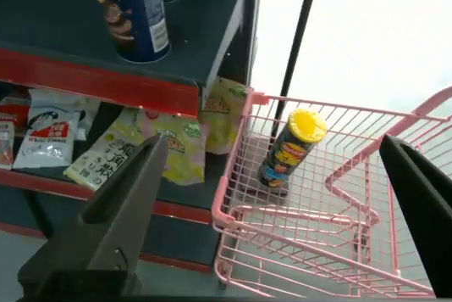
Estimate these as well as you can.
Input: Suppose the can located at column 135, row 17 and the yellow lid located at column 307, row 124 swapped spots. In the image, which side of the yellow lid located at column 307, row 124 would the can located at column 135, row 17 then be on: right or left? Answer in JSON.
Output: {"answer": "right"}
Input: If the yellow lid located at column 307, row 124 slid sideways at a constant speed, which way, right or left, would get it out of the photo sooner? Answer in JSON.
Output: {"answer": "right"}
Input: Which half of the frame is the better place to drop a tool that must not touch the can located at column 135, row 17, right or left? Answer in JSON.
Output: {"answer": "right"}
